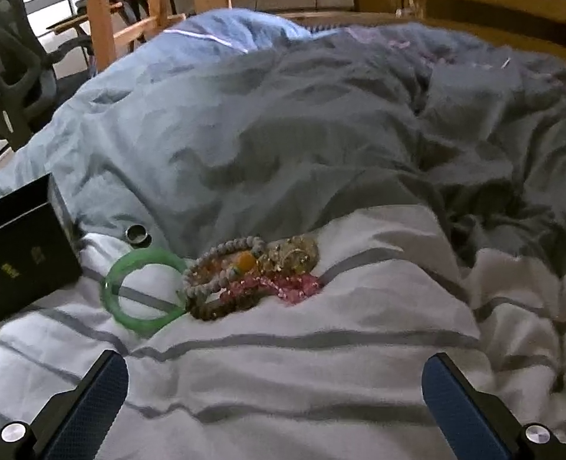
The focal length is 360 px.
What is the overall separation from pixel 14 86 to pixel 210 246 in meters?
1.440

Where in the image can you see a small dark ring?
[138,233]

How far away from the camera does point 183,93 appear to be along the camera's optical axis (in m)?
0.416

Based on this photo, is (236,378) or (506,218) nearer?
(236,378)

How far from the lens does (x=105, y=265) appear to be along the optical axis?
28.9 cm

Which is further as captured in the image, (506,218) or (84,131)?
(84,131)

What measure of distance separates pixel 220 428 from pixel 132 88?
1.716 feet

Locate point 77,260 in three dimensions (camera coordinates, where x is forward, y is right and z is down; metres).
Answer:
(0.256, -0.163, 0.022)

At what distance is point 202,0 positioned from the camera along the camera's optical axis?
86.7 centimetres

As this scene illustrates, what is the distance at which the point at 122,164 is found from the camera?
13.49 inches

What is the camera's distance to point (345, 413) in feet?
0.451

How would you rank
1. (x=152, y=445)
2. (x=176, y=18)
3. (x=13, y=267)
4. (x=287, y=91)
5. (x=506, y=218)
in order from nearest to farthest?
(x=152, y=445), (x=13, y=267), (x=506, y=218), (x=287, y=91), (x=176, y=18)

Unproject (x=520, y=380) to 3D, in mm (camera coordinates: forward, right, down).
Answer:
(165, 138, 84)

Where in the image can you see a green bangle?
(144,298)

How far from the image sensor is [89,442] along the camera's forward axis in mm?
75

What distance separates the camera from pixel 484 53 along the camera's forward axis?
0.579 metres

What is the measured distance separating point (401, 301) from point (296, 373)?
0.213ft

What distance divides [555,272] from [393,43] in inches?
19.36

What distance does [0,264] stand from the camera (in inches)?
8.51
